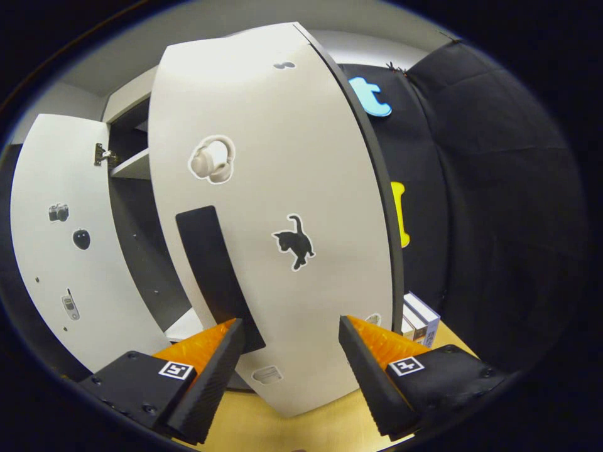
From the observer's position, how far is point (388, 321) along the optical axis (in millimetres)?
273

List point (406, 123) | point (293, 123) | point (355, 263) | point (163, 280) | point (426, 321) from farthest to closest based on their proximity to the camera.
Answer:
point (406, 123)
point (163, 280)
point (426, 321)
point (355, 263)
point (293, 123)

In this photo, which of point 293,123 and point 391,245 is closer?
point 293,123

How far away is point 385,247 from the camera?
0.849ft

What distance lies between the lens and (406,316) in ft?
1.267

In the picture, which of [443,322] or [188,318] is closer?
[188,318]

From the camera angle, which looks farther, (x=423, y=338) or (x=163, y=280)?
(x=163, y=280)

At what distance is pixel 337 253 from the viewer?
0.235m

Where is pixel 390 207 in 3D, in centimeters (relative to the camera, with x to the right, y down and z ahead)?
(12.3, -2.9, 25.6)

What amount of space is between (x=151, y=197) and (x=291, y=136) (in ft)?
1.450

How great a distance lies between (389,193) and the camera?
0.841 ft

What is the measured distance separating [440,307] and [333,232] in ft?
3.549

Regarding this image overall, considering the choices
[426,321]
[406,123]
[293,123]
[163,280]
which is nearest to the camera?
[293,123]

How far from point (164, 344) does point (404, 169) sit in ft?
3.396

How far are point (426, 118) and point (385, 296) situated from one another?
1.024 meters

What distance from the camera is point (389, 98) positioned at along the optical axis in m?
0.723

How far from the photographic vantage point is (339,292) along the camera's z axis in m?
0.240

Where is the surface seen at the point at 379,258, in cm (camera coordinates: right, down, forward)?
(10.6, 5.0, 25.6)

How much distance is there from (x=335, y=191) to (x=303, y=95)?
0.505 feet

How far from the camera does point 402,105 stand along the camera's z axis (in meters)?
0.730

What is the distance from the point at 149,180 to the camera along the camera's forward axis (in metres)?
0.419

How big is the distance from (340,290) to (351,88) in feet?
1.121

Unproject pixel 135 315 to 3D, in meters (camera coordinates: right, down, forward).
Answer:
(-0.320, 0.198, 0.252)
